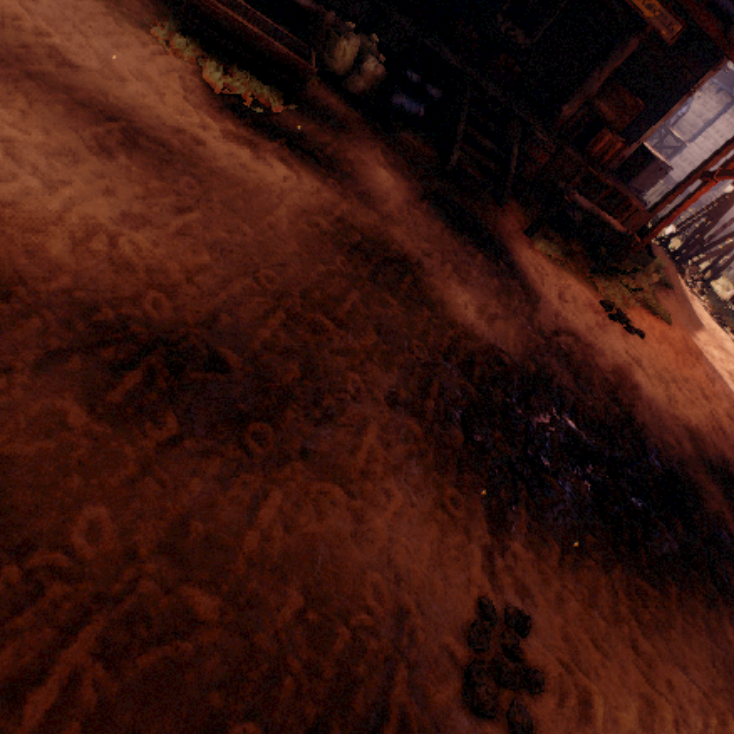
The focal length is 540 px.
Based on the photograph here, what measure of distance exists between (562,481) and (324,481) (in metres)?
2.45

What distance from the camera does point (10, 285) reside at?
247 centimetres

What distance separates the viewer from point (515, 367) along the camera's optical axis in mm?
5413

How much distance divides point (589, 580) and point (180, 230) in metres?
3.72

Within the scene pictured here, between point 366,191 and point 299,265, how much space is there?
220cm

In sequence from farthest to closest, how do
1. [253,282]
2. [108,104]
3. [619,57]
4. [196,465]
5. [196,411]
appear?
[619,57]
[108,104]
[253,282]
[196,411]
[196,465]

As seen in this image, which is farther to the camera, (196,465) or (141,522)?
(196,465)

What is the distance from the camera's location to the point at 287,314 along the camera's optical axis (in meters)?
3.69

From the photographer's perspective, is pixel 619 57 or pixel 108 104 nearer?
pixel 108 104

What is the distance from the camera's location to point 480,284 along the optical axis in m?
6.28

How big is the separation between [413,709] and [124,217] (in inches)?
125

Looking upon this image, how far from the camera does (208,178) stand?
418 cm

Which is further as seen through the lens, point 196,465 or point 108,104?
point 108,104

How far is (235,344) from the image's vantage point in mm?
3199

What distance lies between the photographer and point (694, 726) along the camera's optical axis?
3.60 meters

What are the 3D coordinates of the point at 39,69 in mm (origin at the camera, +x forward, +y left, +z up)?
(3693, 2390, 2169)

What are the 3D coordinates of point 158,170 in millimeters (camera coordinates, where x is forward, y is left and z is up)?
(3838, 1552, 1461)

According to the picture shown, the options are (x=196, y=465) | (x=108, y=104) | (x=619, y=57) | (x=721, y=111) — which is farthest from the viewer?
(x=721, y=111)

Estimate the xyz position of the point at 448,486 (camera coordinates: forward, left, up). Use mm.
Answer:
(3567, -517, -780)

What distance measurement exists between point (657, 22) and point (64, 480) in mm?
10574

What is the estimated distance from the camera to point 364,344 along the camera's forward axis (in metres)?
4.03

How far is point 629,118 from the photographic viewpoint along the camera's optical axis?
34.9 ft

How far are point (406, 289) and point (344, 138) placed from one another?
8.96 ft
